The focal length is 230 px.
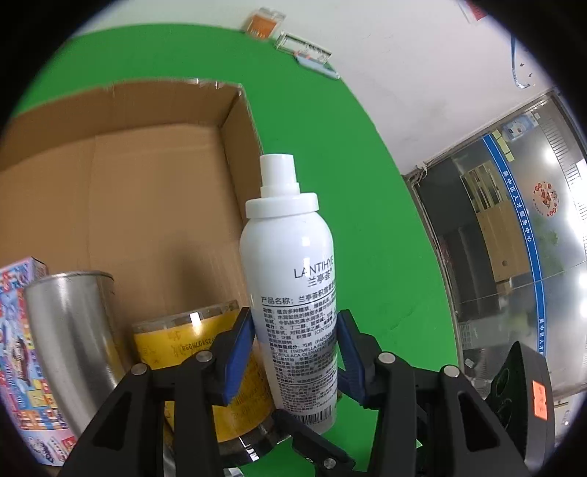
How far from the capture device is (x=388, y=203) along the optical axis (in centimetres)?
44.2

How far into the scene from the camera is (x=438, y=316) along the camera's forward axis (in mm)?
444

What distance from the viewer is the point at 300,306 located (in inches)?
3.62

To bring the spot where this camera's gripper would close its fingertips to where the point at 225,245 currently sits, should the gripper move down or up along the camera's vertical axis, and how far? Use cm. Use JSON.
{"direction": "up", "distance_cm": 4.3}

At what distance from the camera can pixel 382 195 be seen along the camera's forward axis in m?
0.440

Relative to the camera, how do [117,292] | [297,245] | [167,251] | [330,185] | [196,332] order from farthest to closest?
[330,185]
[167,251]
[117,292]
[196,332]
[297,245]

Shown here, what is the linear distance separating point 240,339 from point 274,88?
1.591ft

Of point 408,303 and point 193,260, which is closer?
point 193,260

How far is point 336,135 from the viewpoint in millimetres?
430

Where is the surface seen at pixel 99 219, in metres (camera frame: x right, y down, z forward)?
(-0.199, -0.035, 0.167)

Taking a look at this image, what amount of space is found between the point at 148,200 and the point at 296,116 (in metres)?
0.322

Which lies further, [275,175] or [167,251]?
[167,251]

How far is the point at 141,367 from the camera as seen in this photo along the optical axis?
0.062 m

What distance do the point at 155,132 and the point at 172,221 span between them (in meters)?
0.126

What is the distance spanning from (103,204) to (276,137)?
0.908 ft

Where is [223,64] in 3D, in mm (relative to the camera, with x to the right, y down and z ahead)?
(-149, -406, 343)

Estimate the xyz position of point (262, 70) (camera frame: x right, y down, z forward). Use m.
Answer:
(-0.071, -0.422, 0.393)

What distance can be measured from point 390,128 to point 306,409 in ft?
4.958

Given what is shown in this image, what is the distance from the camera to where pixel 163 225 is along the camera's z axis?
0.201 metres

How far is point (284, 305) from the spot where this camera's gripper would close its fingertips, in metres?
0.041

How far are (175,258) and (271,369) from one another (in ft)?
0.498

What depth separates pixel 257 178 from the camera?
21.9cm

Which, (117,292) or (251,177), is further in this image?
(251,177)

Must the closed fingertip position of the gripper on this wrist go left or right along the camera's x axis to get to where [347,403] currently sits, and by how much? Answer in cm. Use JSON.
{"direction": "right", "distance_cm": 7.4}

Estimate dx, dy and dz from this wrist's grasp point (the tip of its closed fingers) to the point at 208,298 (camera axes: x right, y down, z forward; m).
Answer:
(-0.081, 0.009, 0.074)

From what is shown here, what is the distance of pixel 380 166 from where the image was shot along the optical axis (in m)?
0.481

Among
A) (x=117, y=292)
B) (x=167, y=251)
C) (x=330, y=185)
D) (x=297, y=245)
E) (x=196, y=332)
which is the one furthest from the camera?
(x=330, y=185)
